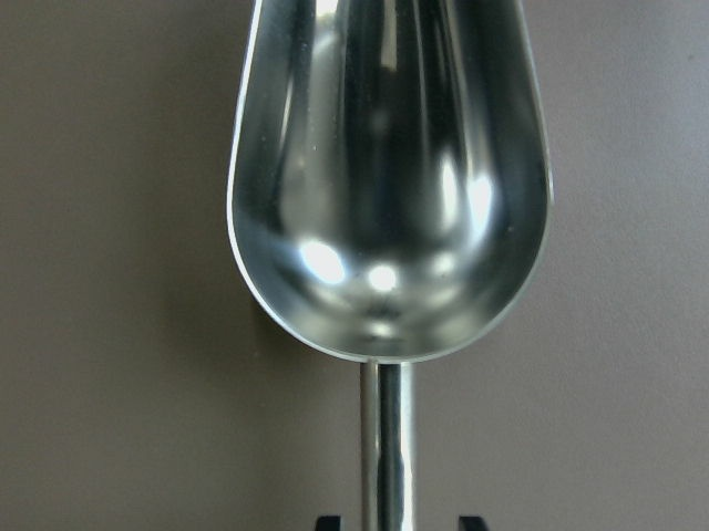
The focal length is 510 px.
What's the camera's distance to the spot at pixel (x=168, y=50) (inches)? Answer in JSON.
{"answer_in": 8}
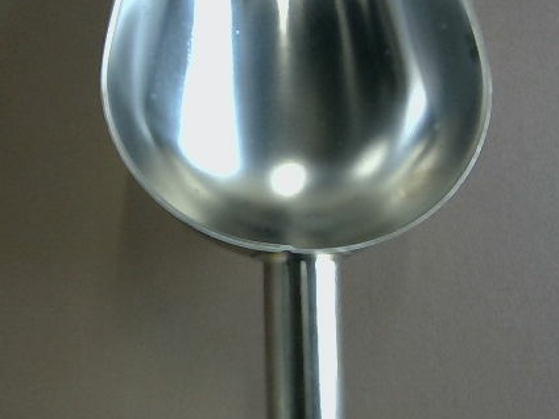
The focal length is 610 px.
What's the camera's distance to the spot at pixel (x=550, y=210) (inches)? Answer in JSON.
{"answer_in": 8}
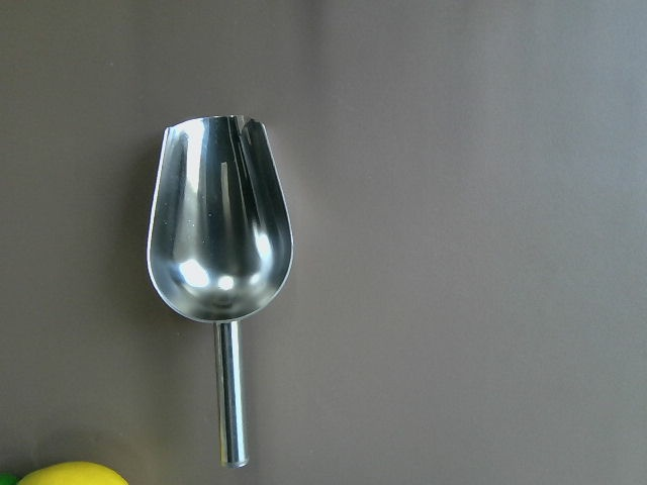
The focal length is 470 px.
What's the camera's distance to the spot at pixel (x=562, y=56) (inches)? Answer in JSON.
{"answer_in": 13}
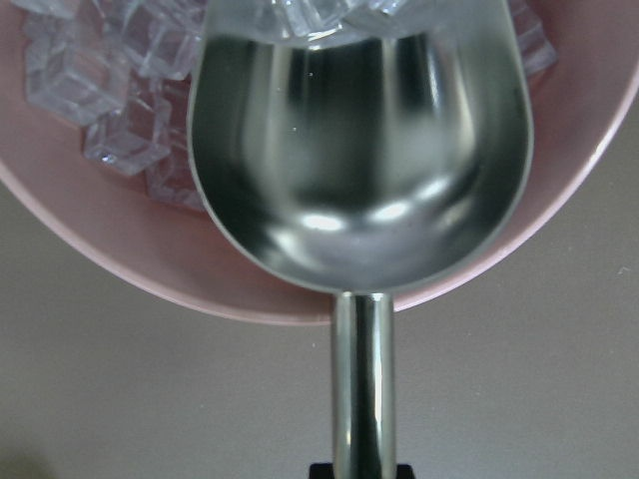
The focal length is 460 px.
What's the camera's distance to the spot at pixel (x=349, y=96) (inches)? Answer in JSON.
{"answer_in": 6}
